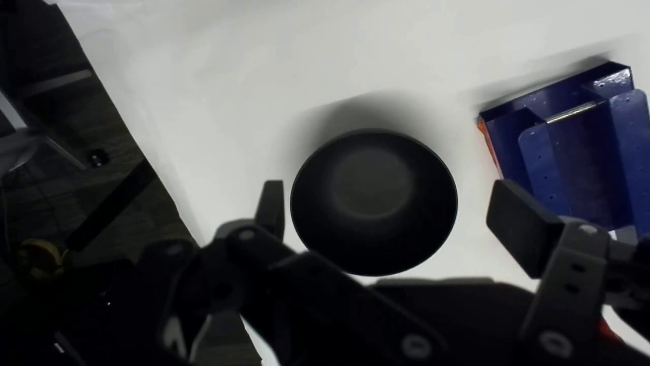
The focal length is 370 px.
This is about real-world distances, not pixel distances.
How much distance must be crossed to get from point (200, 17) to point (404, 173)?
272 mm

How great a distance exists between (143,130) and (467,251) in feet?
1.348

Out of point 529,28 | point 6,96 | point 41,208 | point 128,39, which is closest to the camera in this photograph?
point 529,28

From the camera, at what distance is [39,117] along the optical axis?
4.564 ft

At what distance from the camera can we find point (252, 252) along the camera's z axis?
100 mm

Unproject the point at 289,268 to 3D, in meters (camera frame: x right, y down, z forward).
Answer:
(-0.009, 0.020, 0.089)

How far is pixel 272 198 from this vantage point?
0.135 meters

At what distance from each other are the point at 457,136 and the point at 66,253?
185.2cm

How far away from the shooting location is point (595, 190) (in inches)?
14.21

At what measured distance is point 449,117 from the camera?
383 mm

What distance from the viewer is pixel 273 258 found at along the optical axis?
0.318 ft

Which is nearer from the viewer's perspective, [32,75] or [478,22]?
[478,22]

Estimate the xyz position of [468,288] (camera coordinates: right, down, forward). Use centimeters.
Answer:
(3.4, 2.5, 9.0)

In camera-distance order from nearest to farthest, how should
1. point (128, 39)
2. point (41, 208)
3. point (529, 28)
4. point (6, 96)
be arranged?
point (529, 28) → point (128, 39) → point (6, 96) → point (41, 208)

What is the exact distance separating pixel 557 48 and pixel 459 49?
3.42 inches

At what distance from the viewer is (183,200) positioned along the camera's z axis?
0.480 m

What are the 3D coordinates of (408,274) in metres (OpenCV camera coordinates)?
(0.101, 0.112, 0.464)

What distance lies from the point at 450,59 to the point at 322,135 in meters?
0.151

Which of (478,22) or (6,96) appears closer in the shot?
(478,22)

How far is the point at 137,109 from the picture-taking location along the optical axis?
440mm

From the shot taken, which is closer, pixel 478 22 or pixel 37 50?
pixel 478 22

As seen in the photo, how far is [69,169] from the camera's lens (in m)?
1.475

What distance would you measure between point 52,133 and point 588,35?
160.7cm
